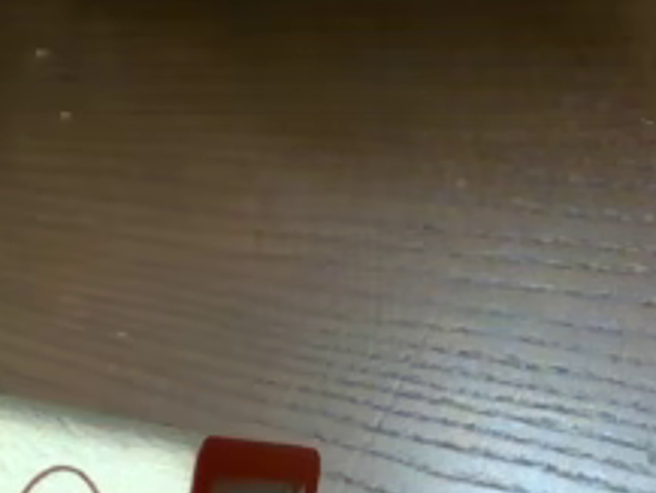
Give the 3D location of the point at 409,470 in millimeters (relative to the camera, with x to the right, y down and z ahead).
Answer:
(17, 49, 216)

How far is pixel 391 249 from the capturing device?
0.692 ft

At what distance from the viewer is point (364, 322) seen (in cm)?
21.6

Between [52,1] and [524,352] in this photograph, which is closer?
[524,352]

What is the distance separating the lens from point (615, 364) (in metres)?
0.193

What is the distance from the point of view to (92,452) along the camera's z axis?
10.5 cm

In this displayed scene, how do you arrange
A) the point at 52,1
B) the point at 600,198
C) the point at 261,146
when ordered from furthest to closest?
1. the point at 52,1
2. the point at 261,146
3. the point at 600,198

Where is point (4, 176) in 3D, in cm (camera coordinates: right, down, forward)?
(-8.8, -1.9, 26.0)

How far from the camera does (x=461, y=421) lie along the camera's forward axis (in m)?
0.209

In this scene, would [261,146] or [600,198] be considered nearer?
[600,198]

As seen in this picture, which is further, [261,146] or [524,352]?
[261,146]

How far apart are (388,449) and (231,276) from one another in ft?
0.176

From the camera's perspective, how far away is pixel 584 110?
0.189m

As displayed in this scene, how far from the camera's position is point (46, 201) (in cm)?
25.5

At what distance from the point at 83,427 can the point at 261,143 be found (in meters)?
0.124

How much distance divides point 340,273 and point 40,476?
118 mm

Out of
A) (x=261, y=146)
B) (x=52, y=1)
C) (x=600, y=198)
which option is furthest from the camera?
(x=52, y=1)

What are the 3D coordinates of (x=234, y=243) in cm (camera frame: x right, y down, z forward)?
(-2.2, -0.1, 22.9)

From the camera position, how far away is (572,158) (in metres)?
0.191

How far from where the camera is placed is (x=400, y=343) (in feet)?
0.698

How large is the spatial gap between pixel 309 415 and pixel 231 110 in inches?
2.85

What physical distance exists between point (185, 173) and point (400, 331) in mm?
64

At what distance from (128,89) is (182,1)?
26mm
